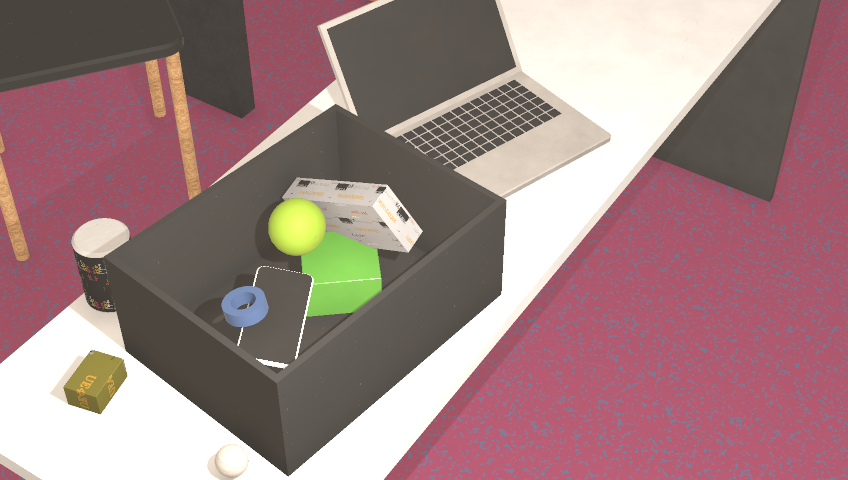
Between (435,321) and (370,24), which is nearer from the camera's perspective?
(435,321)

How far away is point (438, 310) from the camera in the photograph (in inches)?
64.65

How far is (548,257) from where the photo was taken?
5.949ft

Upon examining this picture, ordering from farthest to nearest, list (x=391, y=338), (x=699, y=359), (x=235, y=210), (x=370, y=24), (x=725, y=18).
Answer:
1. (x=699, y=359)
2. (x=725, y=18)
3. (x=370, y=24)
4. (x=235, y=210)
5. (x=391, y=338)

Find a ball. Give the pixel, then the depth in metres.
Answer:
[231,460], 1.518 metres

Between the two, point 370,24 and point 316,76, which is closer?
point 370,24

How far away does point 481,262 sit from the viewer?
5.485 feet

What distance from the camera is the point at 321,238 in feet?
5.596

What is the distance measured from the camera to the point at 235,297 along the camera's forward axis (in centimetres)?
162.4

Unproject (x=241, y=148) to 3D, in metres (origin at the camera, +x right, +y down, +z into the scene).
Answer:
(-0.424, -0.212, 3.035)

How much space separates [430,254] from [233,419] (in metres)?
0.308

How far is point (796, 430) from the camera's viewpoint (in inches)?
95.80

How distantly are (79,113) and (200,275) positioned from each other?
1.549 m

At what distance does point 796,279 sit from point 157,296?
161.5 cm

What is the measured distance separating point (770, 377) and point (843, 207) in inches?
21.73

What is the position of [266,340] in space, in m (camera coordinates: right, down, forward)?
(-0.193, 0.123, 1.602)

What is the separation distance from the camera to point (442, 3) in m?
2.018

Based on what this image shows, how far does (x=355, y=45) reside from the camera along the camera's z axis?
194.5 cm
